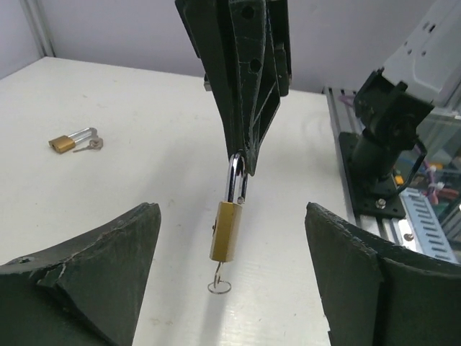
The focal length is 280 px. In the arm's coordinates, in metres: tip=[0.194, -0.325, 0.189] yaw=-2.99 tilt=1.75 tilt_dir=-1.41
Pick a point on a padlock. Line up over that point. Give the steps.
Padlock: pixel (226, 223)
Where the gripper would land: (227, 262)
Gap right in the image ≈ -0.001 m
Gap up in the image ≈ 0.019 m
Image right, in the arm's axes = (cos(yaw), sin(yaw)) = (cos(-2.99), sin(-2.99)) = (-0.989, -0.151)
Image up, in the arm's axes = (-sin(yaw), cos(yaw)) = (0.151, -0.989)
Move = gap right * image right + gap up * image up = -0.001 * (-0.989, -0.151) + 0.019 * (0.151, -0.989) = (0.004, -0.019) m
Target = tip + move = (0.194, -0.325) + (0.004, -0.019) = (0.198, -0.344) m
Distance to move = sqrt(0.004^2 + (-0.019)^2) = 0.019 m
Lined up before the move (within 0.02 m)? 0.019 < 0.02, so yes
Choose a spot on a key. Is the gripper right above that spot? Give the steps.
Key: pixel (96, 143)
Where the gripper would land: (227, 262)
Gap right in the image ≈ -0.211 m
Gap up in the image ≈ 0.271 m
Image right, in the arm's axes = (cos(yaw), sin(yaw)) = (cos(-2.99), sin(-2.99)) = (-0.989, -0.151)
Image up, in the arm's axes = (-sin(yaw), cos(yaw)) = (0.151, -0.989)
Move = gap right * image right + gap up * image up = -0.211 * (-0.989, -0.151) + 0.271 * (0.151, -0.989) = (0.250, -0.236) m
Target = tip + move = (0.194, -0.325) + (0.250, -0.236) = (0.444, -0.561) m
Distance to move = sqrt(0.250^2 + (-0.236)^2) = 0.344 m
Lined up (within 0.02 m)? 0.344 >= 0.02, so no
